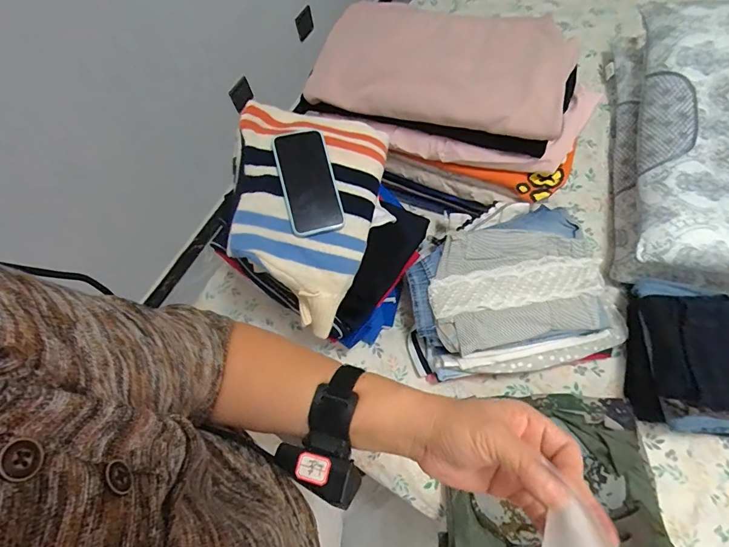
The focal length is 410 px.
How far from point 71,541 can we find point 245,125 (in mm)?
600

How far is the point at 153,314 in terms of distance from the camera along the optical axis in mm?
280

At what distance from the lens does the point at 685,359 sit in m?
0.690

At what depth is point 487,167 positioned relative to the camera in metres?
0.798

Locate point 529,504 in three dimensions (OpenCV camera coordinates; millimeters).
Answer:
(125, 175, 306)

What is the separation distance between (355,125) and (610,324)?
0.610m

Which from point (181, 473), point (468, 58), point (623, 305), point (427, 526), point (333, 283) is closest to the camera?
point (181, 473)

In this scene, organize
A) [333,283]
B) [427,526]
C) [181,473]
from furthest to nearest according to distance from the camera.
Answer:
[427,526], [333,283], [181,473]

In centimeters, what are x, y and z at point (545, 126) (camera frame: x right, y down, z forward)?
(30.8, -24.9, 68.9)

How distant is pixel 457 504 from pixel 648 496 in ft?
1.092

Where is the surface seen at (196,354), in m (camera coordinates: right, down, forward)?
(-0.125, 0.060, 0.302)

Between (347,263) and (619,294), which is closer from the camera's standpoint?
(347,263)

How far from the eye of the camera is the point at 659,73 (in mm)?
884

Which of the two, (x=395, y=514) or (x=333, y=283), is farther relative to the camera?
(x=395, y=514)

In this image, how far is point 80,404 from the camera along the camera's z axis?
16.7 centimetres

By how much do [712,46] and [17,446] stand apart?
4.034ft

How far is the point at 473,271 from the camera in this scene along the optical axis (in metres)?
0.799

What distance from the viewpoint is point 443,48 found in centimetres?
78.4

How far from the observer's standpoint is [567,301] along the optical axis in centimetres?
76.8

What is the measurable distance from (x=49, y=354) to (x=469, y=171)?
2.538 feet

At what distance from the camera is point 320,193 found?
0.636 metres

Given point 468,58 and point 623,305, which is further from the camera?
point 623,305

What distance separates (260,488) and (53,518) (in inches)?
8.20
